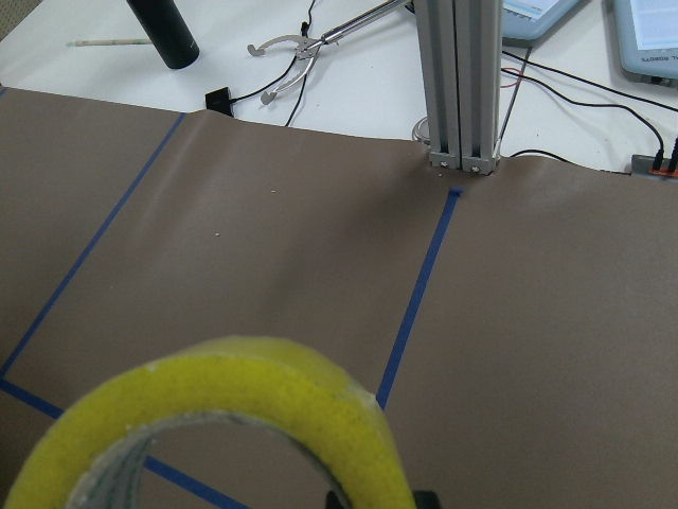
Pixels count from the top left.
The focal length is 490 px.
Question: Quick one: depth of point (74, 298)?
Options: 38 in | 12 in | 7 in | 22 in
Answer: 22 in

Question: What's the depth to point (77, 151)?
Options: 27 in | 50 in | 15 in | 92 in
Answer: 27 in

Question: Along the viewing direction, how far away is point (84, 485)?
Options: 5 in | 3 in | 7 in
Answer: 5 in

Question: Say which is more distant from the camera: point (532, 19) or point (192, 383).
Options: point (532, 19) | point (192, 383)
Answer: point (532, 19)

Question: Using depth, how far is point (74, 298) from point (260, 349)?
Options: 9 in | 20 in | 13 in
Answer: 20 in

